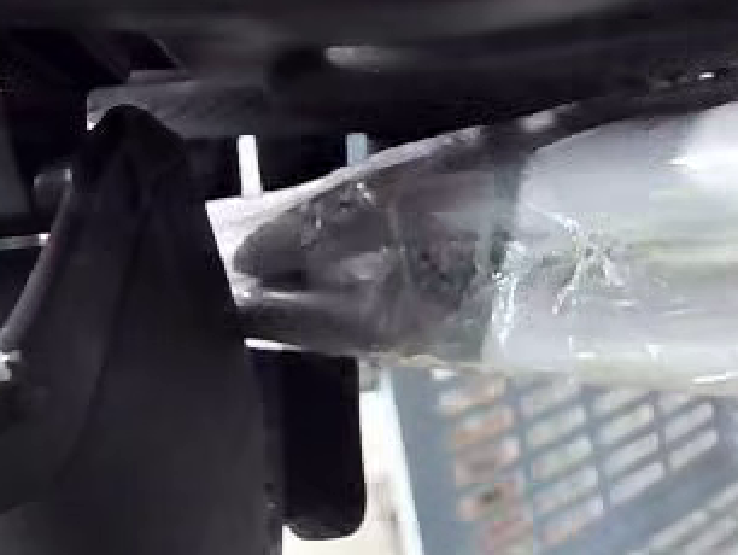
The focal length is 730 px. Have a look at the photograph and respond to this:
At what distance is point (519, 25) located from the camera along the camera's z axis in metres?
0.060

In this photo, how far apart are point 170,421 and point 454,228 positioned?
35mm

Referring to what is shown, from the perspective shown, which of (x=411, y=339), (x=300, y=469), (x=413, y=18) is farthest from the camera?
(x=300, y=469)

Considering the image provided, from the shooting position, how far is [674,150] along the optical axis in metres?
0.064

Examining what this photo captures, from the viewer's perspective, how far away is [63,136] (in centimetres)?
6.3

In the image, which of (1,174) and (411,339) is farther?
(411,339)

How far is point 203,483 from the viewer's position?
0.244ft

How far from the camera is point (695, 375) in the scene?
2.67 inches

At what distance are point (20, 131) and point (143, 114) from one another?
1.3 centimetres

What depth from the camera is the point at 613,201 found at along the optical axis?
68mm

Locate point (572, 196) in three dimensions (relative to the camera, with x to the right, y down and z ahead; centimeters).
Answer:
(1.9, -0.8, 7.0)

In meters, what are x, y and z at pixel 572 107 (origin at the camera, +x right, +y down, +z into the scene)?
(0.020, -0.017, 0.073)

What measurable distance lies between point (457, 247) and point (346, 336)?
0.70 inches

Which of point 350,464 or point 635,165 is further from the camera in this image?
point 350,464

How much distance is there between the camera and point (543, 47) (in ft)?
0.207

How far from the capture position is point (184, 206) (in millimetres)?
71

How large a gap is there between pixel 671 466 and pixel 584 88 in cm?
31.9

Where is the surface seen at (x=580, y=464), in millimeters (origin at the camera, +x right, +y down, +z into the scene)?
(88, 79, 330)

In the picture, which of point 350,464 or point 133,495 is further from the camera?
point 350,464

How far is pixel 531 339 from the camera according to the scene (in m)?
0.073

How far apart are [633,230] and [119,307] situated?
0.149 feet

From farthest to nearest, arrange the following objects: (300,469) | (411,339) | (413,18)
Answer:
(300,469)
(411,339)
(413,18)
